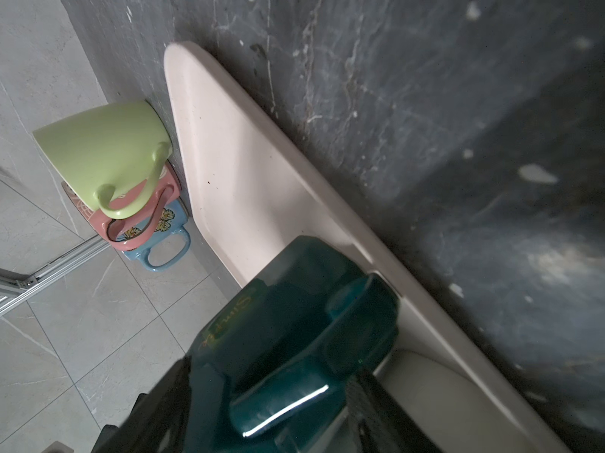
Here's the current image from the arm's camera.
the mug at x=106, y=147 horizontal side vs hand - left
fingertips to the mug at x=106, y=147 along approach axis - 18.0 centimeters
